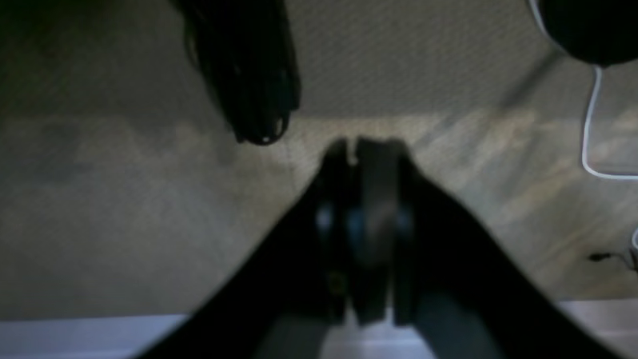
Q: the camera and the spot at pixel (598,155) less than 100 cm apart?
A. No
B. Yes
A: B.
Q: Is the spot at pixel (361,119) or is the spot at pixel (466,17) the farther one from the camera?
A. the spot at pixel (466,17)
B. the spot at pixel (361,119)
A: B.
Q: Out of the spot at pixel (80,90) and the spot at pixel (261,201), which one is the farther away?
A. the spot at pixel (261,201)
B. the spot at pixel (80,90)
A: A.
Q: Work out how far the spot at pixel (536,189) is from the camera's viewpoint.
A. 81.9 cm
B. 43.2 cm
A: A.
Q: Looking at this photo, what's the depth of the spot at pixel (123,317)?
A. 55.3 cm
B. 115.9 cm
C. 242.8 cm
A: B.
